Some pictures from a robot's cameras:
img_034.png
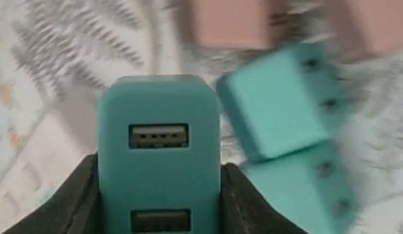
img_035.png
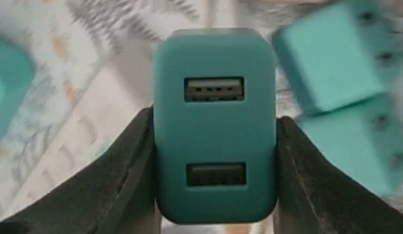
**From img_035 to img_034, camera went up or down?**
up

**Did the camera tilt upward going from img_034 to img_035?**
no

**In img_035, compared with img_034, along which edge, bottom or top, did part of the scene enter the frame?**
bottom

